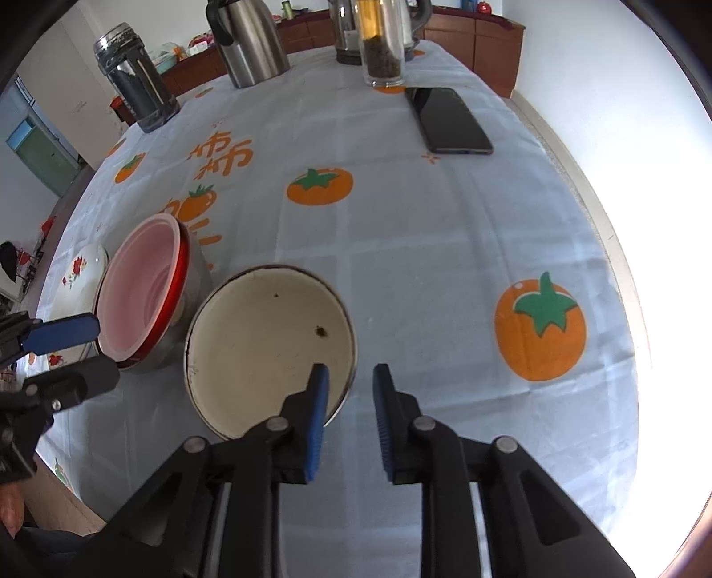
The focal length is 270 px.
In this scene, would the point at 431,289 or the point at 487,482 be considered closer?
the point at 487,482

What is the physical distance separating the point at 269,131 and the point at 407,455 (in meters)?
0.37

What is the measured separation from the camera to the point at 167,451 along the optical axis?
16.8 cm

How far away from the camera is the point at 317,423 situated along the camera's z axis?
3.30 inches

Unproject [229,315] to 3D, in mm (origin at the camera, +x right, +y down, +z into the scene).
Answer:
(-75, 7, 162)

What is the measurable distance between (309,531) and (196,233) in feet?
0.93

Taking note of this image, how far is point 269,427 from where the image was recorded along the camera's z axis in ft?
0.25

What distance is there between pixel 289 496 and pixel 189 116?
65.3 centimetres

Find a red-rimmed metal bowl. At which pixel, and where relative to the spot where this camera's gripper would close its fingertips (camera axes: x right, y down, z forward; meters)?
(177,284), offset (-0.105, -0.048, 0.013)

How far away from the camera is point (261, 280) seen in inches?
6.28

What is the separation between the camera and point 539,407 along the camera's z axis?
0.14 m

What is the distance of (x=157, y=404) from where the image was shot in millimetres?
184

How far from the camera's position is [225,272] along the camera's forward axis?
21.9cm

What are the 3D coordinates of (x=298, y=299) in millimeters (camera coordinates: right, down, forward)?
(-29, -3, 159)

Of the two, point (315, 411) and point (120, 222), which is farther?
point (120, 222)

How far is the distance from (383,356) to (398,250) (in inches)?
3.21

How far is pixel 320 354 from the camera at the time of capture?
0.521 ft

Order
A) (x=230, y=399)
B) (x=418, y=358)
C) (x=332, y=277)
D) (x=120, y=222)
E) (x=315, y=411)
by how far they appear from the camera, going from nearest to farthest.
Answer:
(x=315, y=411) → (x=230, y=399) → (x=418, y=358) → (x=332, y=277) → (x=120, y=222)
